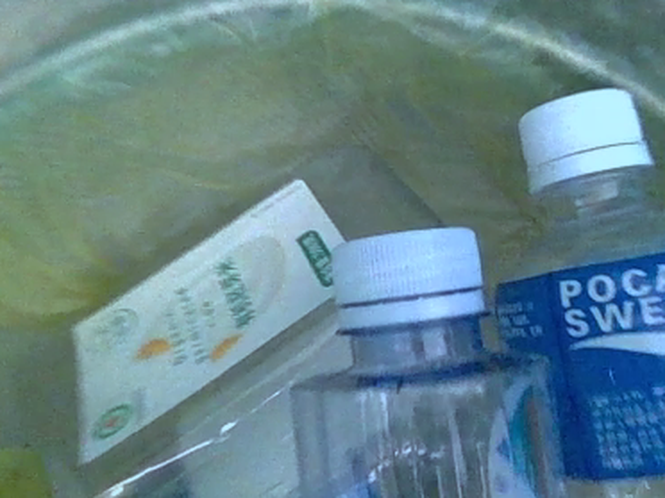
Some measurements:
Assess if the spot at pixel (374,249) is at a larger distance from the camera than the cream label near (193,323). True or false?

false

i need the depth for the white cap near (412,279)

14.4cm

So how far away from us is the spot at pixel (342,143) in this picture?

22.0cm

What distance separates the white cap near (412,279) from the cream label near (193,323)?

8.3cm

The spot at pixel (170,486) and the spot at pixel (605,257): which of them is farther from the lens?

the spot at pixel (170,486)

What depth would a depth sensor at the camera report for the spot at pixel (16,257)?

17.7cm

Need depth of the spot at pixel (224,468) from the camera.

20.4cm

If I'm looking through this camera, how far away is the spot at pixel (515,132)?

20.1cm

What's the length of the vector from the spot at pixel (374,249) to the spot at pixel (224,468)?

9.4cm

